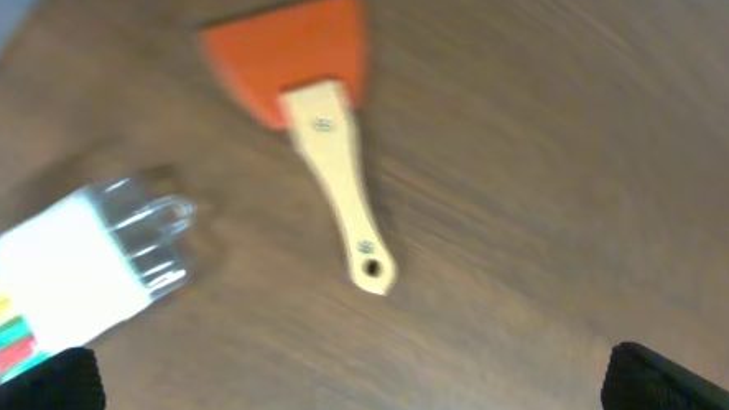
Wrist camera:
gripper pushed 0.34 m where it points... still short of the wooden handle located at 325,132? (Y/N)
N
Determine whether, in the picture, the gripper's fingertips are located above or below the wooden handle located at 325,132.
below
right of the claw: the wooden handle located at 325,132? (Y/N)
N
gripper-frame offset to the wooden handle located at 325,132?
left: 0.019 m; down: 0.038 m; forward: 0.224 m
